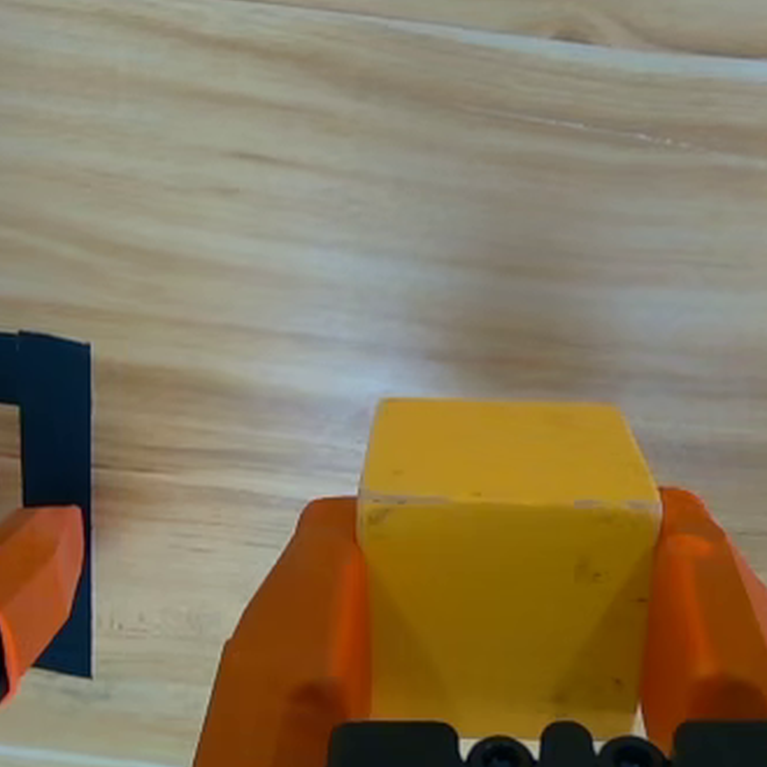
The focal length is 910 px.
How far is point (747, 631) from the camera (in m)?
0.11
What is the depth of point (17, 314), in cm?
24.1
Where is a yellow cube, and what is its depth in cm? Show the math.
Position in the image: (505, 512)
Edges: (367, 566), (648, 571)
Size in pixels = sqrt((648 - 367)^2 + (571 - 566)^2) = 281 px
Physical size: about 3.9 cm
Depth = focal length * physical size / size in pixels = 910 * 3.9 / 281 = 12.6 cm
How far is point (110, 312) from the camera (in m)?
0.24
